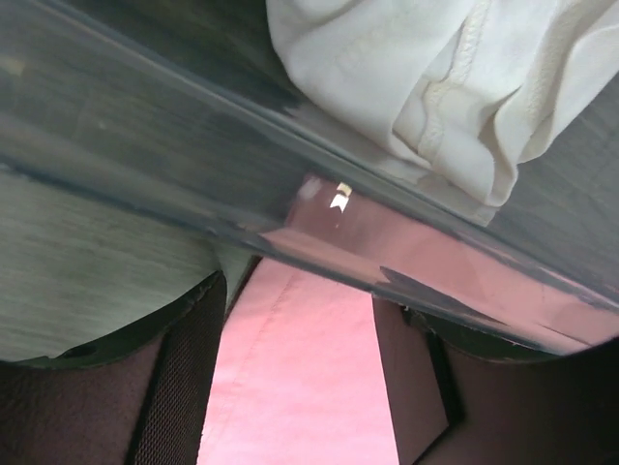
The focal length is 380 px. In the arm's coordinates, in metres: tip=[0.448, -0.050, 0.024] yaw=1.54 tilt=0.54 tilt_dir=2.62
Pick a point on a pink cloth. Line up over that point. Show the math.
Pink cloth: at (300, 394)
Going straight down, the gripper lands at: (295, 268)
Gap right in the image ≈ 0.003 m
Gap up in the image ≈ -0.074 m
Image right, in the arm's axes = (cos(yaw), sin(yaw)) = (cos(1.54), sin(1.54)) = (0.031, 1.000)
Image up, in the arm's axes = (-sin(yaw), cos(yaw)) = (-1.000, 0.031)
Move = gap right * image right + gap up * image up = 0.003 * (0.031, 1.000) + (-0.074) * (-1.000, 0.031) = (0.074, 0.001) m
Target = tip + move = (0.448, -0.050) + (0.074, 0.001) = (0.522, -0.049) m
Distance to move = sqrt(0.074^2 + 0.001^2) = 0.074 m
Already lined up (within 0.02 m)? 0.074 >= 0.02, so no
